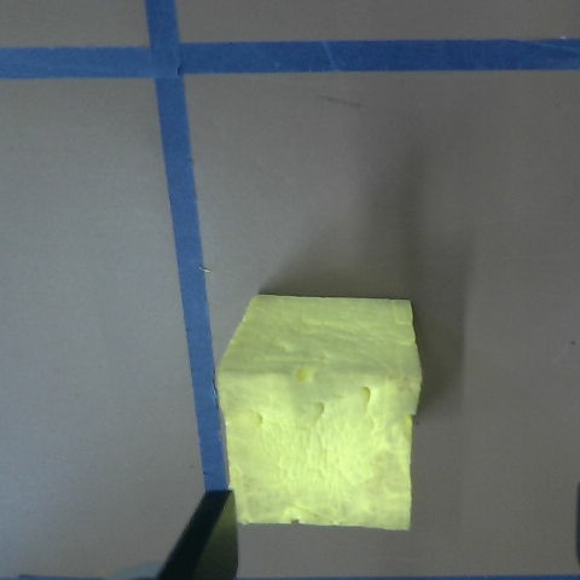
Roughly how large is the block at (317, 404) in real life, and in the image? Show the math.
True size ≈ 8.1 cm
Opposite edges: (313, 523), (322, 297)
Apparent size = √((322 - 313)² + (523 - 297)²) = 226 px
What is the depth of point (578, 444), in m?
0.246
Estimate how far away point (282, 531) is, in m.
0.263
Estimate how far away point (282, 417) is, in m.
0.172
